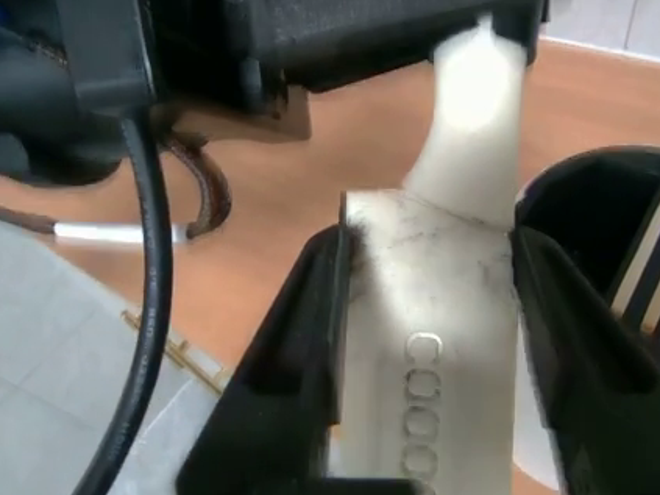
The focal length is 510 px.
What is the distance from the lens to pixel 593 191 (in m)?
0.271

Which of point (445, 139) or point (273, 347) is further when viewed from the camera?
point (445, 139)

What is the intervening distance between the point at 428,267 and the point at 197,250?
0.529 metres

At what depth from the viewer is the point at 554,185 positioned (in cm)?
26.5

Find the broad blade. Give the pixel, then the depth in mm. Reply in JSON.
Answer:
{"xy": [428, 308], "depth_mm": 127}

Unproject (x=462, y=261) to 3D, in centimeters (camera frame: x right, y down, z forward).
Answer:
(3.4, 0.4, 12.9)

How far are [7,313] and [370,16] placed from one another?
1.005 metres

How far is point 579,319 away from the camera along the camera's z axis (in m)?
0.095

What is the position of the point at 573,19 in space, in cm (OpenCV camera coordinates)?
(32.3, -30.4, 63.9)

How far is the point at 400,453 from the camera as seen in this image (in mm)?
118

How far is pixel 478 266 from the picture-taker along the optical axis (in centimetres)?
12.8

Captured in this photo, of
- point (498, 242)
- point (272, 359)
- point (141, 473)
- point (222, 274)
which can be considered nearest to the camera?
point (272, 359)

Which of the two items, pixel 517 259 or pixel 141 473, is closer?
pixel 517 259

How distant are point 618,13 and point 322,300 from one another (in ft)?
2.221

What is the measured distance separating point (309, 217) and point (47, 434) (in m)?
0.827

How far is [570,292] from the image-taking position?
103 mm

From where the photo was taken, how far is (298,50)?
5.66 inches

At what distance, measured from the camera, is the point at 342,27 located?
138 millimetres
